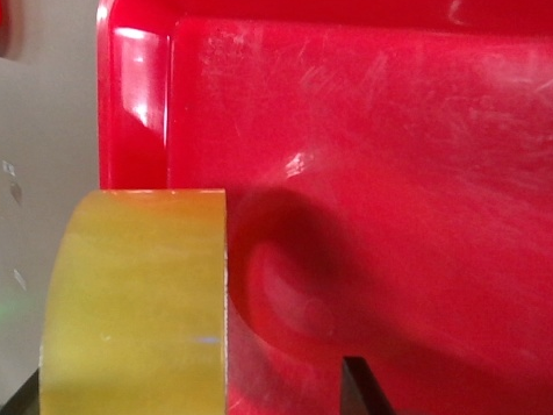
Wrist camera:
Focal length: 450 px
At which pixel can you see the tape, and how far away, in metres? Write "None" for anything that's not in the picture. (137, 329), 0.11 m
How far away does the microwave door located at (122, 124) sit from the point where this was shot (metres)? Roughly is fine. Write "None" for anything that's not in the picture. None
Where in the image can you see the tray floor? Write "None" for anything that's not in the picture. (426, 190)
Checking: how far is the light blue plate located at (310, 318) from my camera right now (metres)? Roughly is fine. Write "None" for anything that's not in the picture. None
